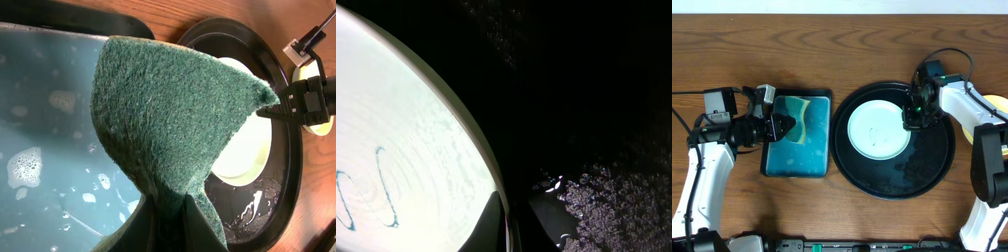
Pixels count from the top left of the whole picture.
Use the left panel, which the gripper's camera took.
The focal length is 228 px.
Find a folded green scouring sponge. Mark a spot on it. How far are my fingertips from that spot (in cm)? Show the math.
Where the fingertips would meet: at (166, 206), depth ≈ 9.5 cm
Folded green scouring sponge: at (167, 119), depth ≈ 8.4 cm
Forward = object depth - fingertip depth = 8.4 - 9.5 = -1.1 cm
Right of the fingertips ≈ 0.1 cm
Down from the fingertips ≈ -3.6 cm
Straight-line distance = sqrt(forward^2 + right^2 + down^2) = sqrt((-1.1)^2 + 0.1^2 + (-3.6)^2) = 3.8 cm
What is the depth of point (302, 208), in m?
0.477
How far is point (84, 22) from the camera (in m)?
0.212
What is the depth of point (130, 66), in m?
0.084
